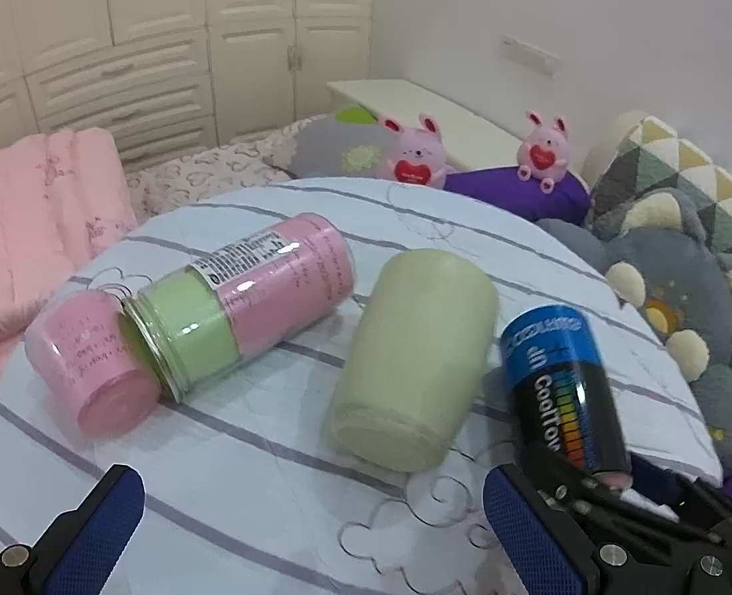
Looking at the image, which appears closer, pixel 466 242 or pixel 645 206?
pixel 466 242

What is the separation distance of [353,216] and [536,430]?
0.25 m

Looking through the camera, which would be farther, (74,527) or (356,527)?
(356,527)

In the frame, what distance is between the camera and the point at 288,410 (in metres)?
0.22

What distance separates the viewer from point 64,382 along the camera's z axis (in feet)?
0.54

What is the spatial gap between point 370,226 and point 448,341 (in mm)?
187

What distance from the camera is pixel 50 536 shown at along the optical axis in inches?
2.18

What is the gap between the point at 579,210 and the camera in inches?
32.63

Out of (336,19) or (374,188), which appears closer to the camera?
(374,188)

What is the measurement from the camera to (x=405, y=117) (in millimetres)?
1263

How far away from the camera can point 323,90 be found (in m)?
1.85

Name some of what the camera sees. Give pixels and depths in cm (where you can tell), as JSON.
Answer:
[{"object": "low white shelf", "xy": [427, 108]}, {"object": "tall cream wardrobe", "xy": [67, 25]}, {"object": "small white strip", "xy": [531, 55], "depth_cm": 108.9}]

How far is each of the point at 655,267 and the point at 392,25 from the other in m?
1.56

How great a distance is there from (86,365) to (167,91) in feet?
5.69

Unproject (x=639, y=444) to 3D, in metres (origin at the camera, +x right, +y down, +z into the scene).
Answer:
(0.198, 0.093, 0.229)

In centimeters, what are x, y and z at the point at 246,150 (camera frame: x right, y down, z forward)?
(-41.3, -53.8, 137.1)

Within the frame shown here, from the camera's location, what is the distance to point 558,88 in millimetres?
1057

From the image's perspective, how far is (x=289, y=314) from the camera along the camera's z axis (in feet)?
0.76
